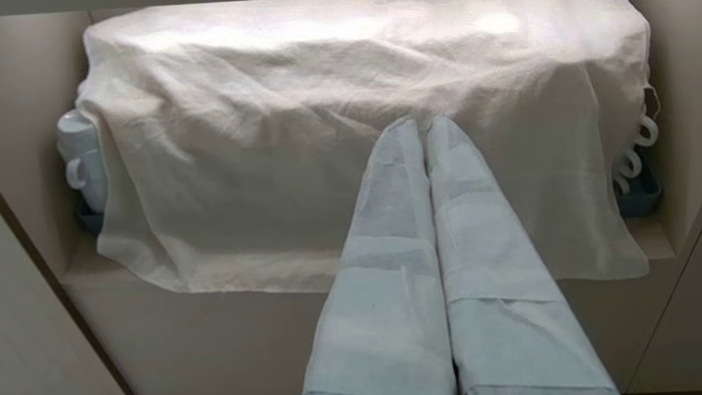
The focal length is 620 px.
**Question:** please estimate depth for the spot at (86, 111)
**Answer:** 78.3 centimetres.

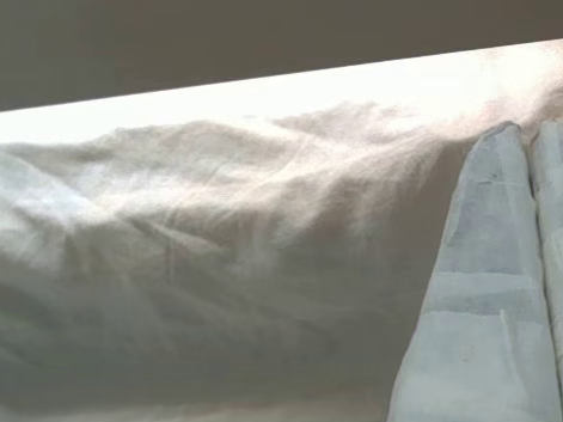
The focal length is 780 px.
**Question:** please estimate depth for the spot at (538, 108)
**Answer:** 63.7 centimetres.

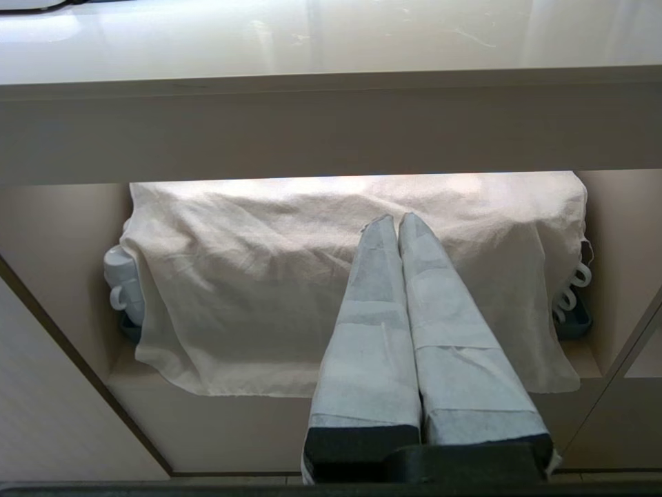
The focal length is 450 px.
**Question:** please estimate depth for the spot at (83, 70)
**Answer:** 40.9 centimetres.

